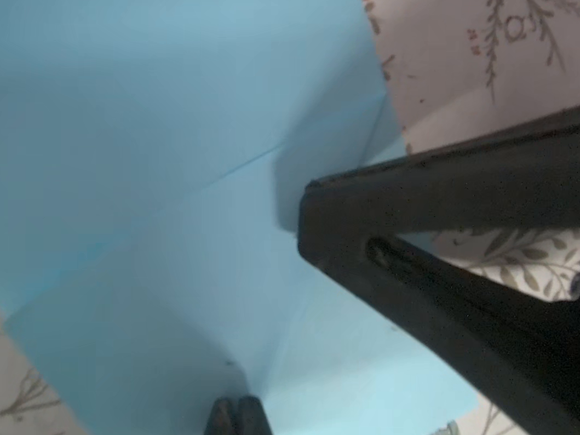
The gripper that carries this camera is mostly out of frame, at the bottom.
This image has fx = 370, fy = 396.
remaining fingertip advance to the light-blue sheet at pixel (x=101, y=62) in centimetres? 1.9 centimetres
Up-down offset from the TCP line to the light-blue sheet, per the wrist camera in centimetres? up: 7.9 centimetres
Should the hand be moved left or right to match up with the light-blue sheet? left
